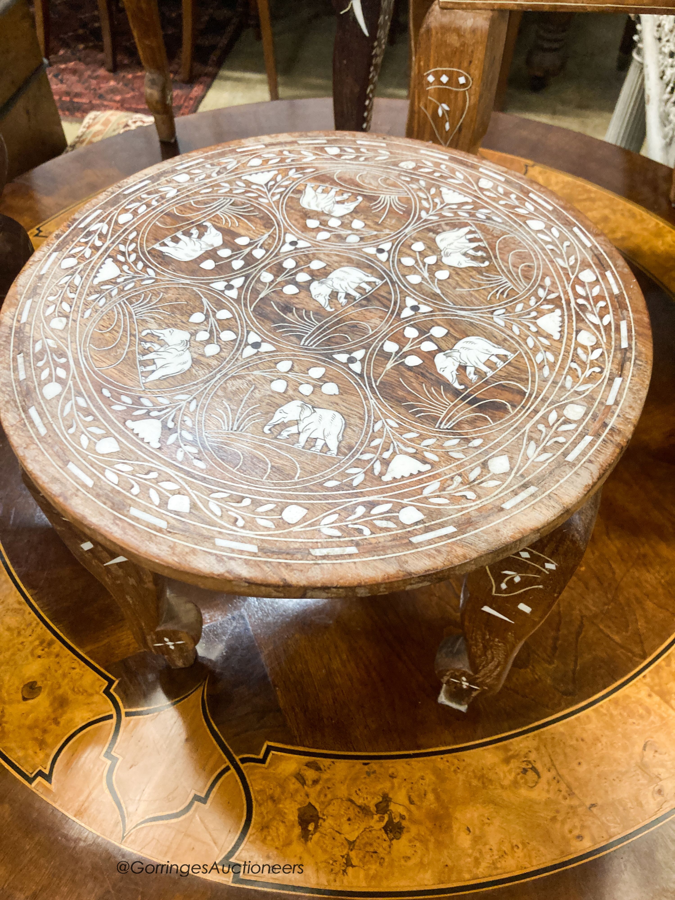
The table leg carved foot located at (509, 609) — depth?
The camera is 59.1 centimetres from the table leg carved foot located at (509, 609).
